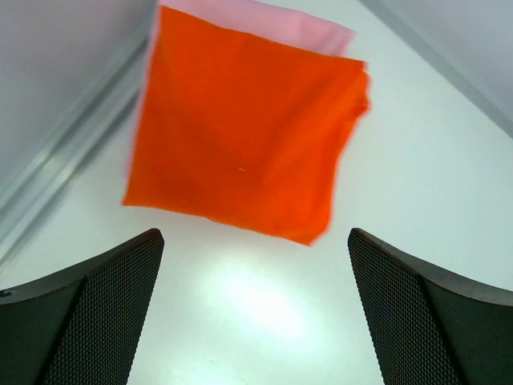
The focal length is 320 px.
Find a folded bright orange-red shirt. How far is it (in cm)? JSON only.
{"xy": [240, 128], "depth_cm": 26.0}
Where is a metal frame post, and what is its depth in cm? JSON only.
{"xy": [56, 172], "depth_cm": 32.4}
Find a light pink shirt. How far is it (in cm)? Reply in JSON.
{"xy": [288, 24], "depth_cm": 32.2}
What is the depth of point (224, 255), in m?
0.331
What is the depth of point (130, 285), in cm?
11.4
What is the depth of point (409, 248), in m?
0.375
